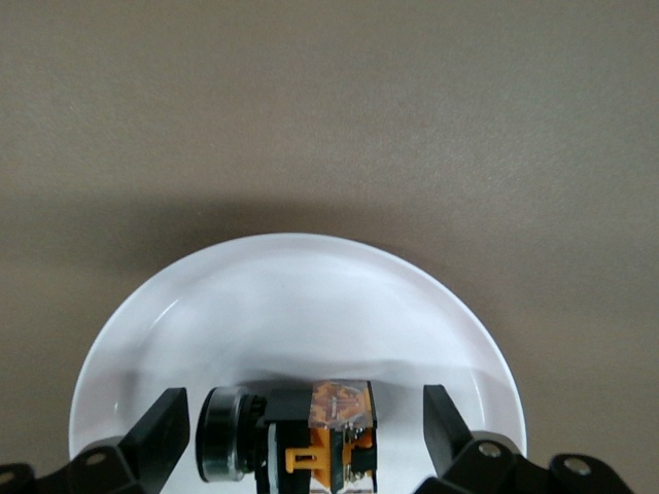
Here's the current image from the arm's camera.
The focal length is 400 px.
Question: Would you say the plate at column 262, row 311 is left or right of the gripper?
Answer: Left.

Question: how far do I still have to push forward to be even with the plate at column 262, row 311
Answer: About 5 mm.

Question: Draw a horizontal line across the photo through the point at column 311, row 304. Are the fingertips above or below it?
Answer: Below.

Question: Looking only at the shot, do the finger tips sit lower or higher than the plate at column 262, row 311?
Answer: Lower.

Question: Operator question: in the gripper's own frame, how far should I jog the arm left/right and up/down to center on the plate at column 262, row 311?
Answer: Left by 18 mm / up by 33 mm.

